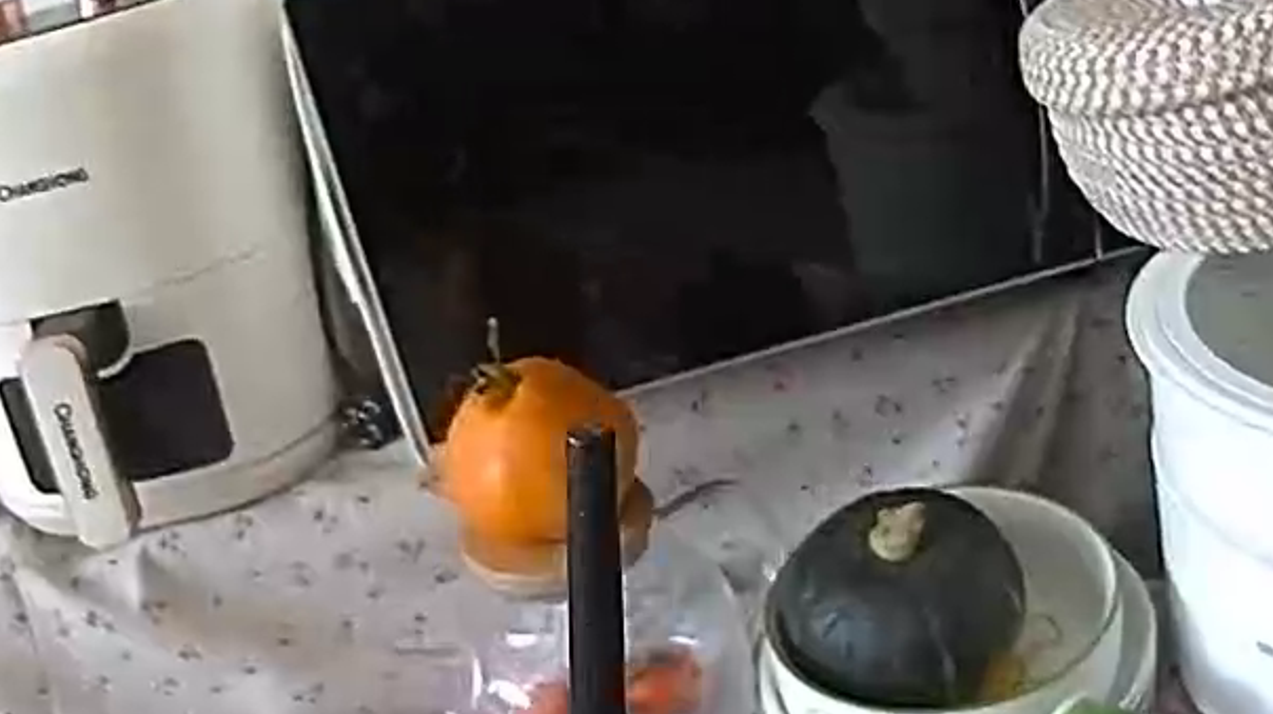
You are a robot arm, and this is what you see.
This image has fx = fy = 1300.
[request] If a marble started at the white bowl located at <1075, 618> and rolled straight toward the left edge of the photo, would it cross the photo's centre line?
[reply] yes
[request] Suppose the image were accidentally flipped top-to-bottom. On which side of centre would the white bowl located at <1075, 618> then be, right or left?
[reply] right
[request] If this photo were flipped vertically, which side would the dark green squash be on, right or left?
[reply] right
